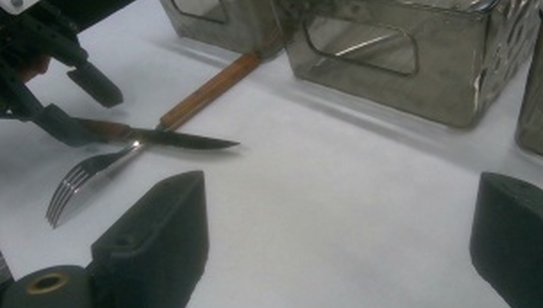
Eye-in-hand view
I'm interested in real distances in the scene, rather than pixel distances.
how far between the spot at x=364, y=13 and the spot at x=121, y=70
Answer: 11.0 inches.
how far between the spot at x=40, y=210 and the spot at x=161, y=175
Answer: 3.7 inches.
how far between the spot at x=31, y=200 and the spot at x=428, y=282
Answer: 11.1 inches.
